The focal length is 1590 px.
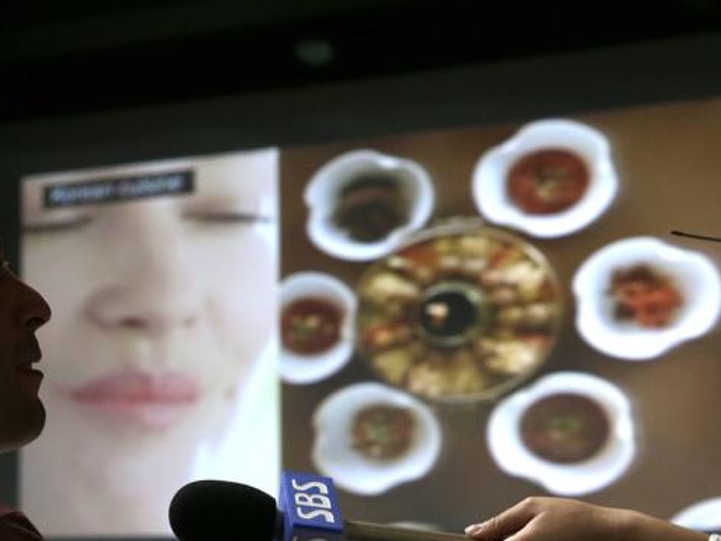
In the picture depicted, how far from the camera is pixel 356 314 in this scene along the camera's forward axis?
4553 mm

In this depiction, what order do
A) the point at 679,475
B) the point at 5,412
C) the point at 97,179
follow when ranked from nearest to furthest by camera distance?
1. the point at 5,412
2. the point at 679,475
3. the point at 97,179

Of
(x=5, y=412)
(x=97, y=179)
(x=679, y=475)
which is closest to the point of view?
(x=5, y=412)

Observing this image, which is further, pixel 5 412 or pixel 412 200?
pixel 412 200

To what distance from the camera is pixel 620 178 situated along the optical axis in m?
4.37

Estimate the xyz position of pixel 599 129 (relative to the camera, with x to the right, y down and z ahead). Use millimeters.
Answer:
(648, -382, 4426)

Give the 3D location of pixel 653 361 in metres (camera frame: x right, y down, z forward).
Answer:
(0.77, 0.24, 4.25)

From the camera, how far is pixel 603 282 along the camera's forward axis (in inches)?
171

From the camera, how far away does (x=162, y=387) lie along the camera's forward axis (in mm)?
4721

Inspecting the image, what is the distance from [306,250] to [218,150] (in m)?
0.45

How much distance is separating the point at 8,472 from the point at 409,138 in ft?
5.33

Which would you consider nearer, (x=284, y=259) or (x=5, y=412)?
(x=5, y=412)

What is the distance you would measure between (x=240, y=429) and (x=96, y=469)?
0.50 metres

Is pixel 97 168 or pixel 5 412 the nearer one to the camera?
pixel 5 412

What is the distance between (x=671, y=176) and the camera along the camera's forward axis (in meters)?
4.32

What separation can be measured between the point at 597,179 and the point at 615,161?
0.22 feet

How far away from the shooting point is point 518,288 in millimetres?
4422

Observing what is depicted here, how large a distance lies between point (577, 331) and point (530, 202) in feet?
1.26

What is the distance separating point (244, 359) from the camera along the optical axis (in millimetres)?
4637

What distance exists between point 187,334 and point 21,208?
767 mm

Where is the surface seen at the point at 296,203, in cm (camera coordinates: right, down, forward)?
(-19, -19, 468)

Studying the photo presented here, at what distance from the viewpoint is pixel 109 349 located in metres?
4.82

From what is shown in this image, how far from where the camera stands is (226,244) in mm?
4735
